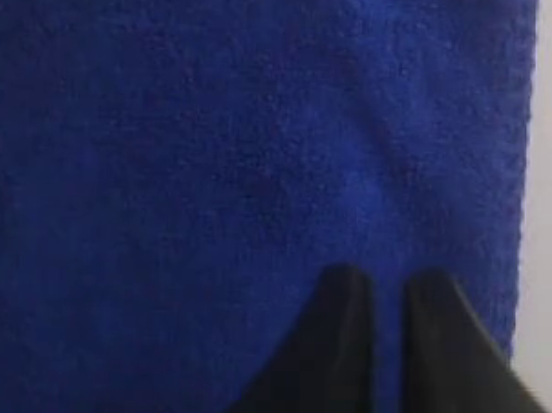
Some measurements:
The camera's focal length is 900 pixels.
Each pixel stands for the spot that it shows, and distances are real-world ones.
### Tell me how far it is between point (397,201) and point (103,119). No need to be exact.
2 inches.

### In this picture, how far from the camera is point (172,37)? No need to be exact.
6 inches.

### I'd like the distance from the camera to point (220,99). No need to be exact.
6 inches.

### Taking 5 inches as the threshold, is point (397,201) beyond it from the camera? Answer yes or no.
Yes.

